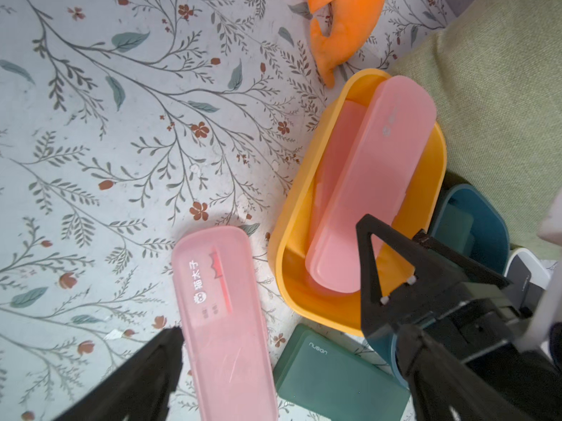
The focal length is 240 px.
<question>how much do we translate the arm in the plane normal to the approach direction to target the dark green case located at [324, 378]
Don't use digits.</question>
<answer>right by three centimetres; down by twenty centimetres</answer>
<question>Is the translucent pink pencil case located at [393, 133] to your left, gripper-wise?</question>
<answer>nope</answer>
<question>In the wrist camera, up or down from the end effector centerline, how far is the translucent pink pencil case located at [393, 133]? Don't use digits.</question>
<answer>up by four centimetres</answer>
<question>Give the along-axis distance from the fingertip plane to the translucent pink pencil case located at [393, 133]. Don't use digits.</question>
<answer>eighteen centimetres</answer>
